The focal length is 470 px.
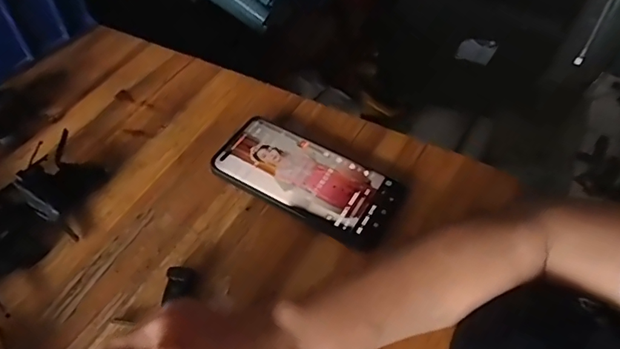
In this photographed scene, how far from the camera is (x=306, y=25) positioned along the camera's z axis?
1210mm

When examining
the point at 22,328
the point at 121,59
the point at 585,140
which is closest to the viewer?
the point at 22,328

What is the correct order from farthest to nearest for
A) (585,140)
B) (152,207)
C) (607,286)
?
1. (585,140)
2. (152,207)
3. (607,286)

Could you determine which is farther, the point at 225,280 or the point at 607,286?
the point at 225,280

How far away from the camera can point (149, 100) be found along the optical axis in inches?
19.41

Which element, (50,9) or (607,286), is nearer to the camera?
(607,286)

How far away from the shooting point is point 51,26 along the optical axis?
21.18 inches

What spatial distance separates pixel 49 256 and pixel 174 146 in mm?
145

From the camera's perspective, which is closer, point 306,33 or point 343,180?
point 343,180

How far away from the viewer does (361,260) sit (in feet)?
1.210

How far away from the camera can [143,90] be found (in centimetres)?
50.4

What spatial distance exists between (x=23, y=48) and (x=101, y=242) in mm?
276

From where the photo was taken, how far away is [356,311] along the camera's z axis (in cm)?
28.2

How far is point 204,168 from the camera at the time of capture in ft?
1.443

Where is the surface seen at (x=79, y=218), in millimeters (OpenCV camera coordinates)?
(-197, 37, 401)

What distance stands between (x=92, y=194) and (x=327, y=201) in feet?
0.683

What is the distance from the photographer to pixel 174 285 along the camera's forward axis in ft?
1.141

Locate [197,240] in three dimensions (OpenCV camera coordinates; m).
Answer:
(-0.094, 0.055, 0.391)

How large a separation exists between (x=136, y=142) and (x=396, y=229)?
0.262 m

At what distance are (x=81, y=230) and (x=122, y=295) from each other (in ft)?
0.242

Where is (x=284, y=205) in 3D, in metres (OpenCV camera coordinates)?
(-0.022, 0.026, 0.394)

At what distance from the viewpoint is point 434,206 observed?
16.23 inches

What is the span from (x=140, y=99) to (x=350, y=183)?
25.0 centimetres
